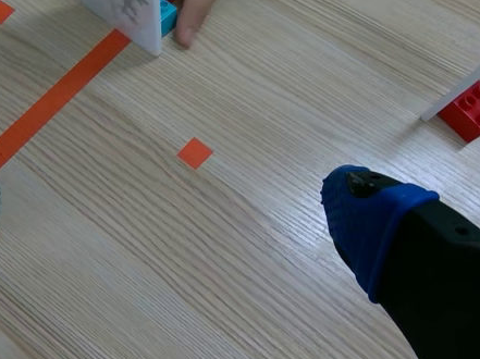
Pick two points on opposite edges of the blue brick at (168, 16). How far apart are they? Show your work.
Actual size ≈ 2.6 cm
Edge pixels: (168, 1), (168, 33)
Size in the image = 33 − 1 = 32 px
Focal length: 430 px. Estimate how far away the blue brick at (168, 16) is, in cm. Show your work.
Depth = focal length × actual size ÷ size in the image = 430 × 2.6 ÷ 32 = 34.9 cm
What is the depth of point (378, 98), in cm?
34.3
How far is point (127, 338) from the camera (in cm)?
27.3
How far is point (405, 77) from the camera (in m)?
0.35
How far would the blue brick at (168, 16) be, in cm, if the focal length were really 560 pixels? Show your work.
Depth = focal length × actual size ÷ size in the image = 560 × 2.6 ÷ 32 = 45.5 cm
